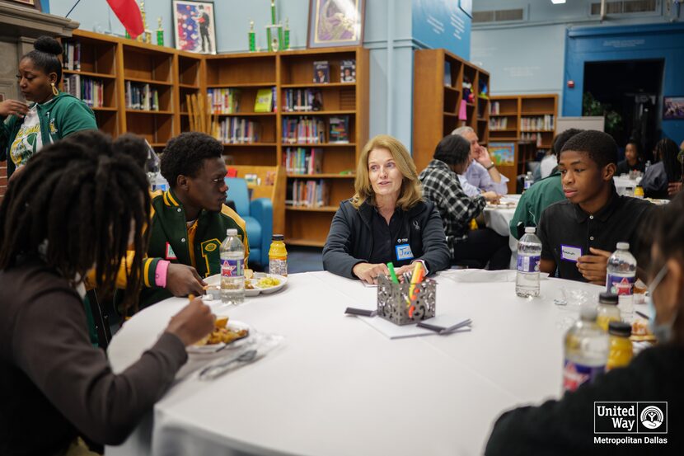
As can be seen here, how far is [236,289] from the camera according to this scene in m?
1.86

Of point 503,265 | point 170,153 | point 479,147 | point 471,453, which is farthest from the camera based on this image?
point 479,147

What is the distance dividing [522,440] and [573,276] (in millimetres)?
1713

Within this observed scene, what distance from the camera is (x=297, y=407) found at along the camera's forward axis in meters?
1.09

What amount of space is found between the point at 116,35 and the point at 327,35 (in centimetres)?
245

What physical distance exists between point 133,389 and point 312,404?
0.34m

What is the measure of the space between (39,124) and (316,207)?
4.04 meters

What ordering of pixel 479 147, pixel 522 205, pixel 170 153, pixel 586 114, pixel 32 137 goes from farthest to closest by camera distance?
1. pixel 586 114
2. pixel 479 147
3. pixel 522 205
4. pixel 32 137
5. pixel 170 153

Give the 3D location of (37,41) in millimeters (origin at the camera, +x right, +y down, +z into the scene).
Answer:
(-1837, -1123, 3332)

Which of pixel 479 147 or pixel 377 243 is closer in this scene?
pixel 377 243

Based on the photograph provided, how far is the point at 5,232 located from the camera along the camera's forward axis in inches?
46.3

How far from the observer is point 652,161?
1233 cm

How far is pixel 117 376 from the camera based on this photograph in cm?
106

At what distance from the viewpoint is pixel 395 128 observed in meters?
6.87

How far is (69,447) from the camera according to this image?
1260 mm

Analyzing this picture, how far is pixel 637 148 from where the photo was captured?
9.15 meters

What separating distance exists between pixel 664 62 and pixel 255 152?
999 centimetres

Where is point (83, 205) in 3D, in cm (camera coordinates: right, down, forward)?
(-53, -5, 114)

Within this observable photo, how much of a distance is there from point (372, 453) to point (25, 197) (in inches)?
34.7

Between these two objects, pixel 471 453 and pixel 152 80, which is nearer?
pixel 471 453

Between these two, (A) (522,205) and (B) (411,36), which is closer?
(A) (522,205)

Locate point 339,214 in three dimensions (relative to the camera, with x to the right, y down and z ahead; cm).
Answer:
(-1, -6, 257)

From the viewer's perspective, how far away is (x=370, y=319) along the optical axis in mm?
1641
